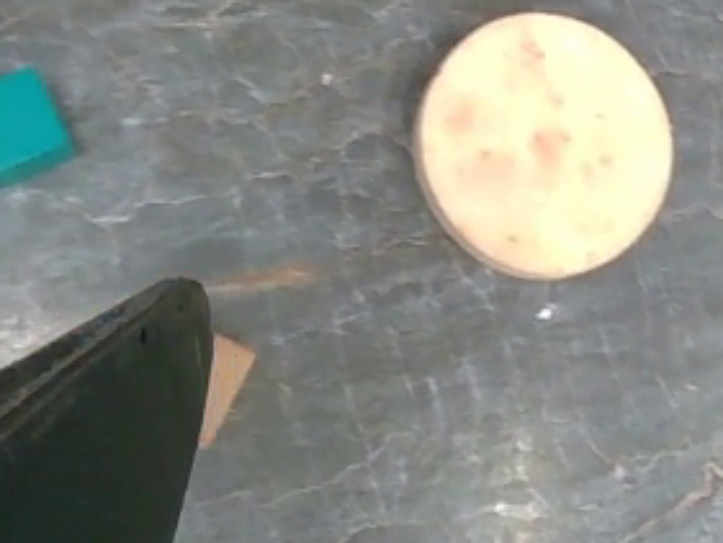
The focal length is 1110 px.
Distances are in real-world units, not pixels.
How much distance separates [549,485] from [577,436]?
19mm

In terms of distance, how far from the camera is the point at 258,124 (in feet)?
1.193

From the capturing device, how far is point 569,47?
36.9 centimetres

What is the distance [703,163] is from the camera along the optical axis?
388 millimetres

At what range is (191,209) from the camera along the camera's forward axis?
1.177 ft

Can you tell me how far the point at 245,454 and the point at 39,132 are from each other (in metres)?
0.113

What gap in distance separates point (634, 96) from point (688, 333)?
85mm

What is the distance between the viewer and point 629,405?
376 mm

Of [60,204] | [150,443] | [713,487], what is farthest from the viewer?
[713,487]

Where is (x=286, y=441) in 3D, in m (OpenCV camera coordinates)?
(-0.021, 0.052, 0.357)

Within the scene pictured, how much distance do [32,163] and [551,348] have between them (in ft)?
0.563

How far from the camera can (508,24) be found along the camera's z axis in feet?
1.203

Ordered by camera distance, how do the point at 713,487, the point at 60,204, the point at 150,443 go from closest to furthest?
the point at 150,443, the point at 60,204, the point at 713,487

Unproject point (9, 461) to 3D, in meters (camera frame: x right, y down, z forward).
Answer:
(-0.029, 0.015, 0.100)

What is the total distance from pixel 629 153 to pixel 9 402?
29.4 centimetres

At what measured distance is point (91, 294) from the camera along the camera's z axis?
0.352m

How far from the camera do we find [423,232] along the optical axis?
370 millimetres

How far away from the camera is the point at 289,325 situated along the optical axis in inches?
14.18

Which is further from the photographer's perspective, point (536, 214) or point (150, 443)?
point (536, 214)

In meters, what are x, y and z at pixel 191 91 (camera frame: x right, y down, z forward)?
(-0.052, -0.058, 0.362)

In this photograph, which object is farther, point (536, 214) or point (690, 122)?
point (690, 122)

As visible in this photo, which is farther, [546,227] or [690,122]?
[690,122]

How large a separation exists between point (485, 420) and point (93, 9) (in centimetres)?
18.0
